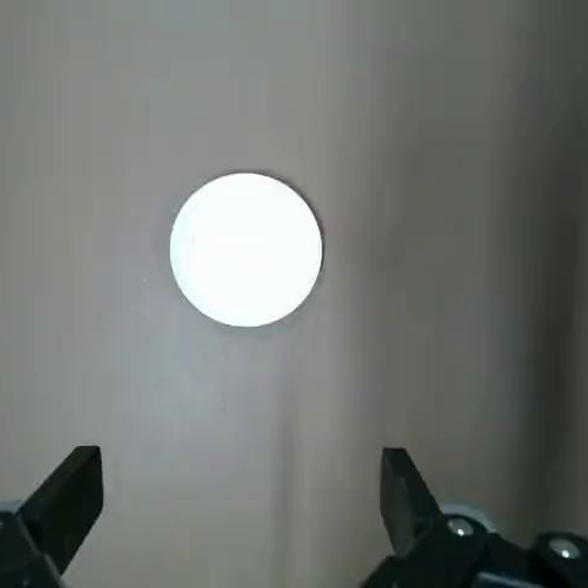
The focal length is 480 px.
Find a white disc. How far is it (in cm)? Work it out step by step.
Position in the image: (245, 238)
Opposite edges: (246, 173), (246, 326)
Size in the image = 326 − 173 = 153 px
Real size ≈ 18.8 cm
Depth = focal length × real size ÷ size in the image = 480 × 18.8 ÷ 153 = 59.0 cm
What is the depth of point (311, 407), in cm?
61.4
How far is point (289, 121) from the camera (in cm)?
57.7
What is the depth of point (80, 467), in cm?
13.0
